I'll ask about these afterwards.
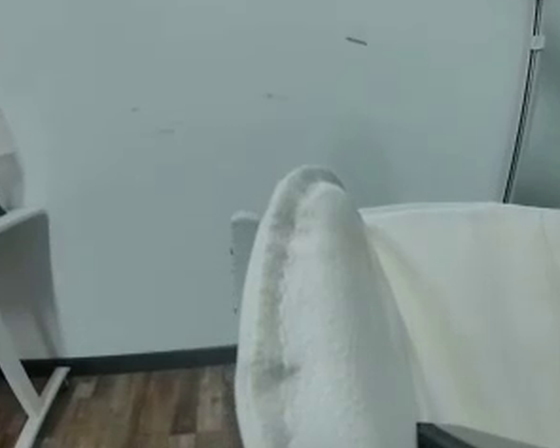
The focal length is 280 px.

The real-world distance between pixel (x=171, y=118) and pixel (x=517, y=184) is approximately 167 centimeters.
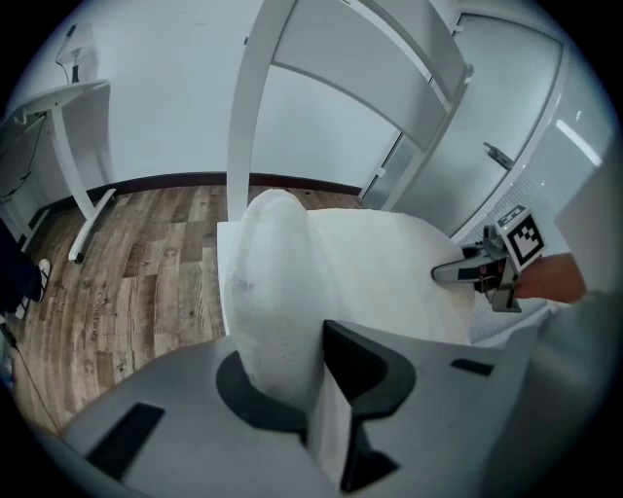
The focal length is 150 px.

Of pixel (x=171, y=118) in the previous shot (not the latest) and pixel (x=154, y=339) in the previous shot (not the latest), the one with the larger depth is pixel (x=154, y=339) in the previous shot (not the latest).
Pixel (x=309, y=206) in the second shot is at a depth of 112 centimeters.
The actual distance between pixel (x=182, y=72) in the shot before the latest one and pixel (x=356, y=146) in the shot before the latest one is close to 74 centimeters.
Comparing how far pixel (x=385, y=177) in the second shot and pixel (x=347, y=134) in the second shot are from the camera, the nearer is pixel (x=347, y=134) in the second shot.
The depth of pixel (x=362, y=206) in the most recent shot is 148 centimeters.
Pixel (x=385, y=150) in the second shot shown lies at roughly 122 centimeters from the camera.
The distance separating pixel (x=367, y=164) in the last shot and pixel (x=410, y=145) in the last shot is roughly 46 centimeters.
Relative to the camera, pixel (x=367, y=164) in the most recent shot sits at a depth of 132 centimeters.
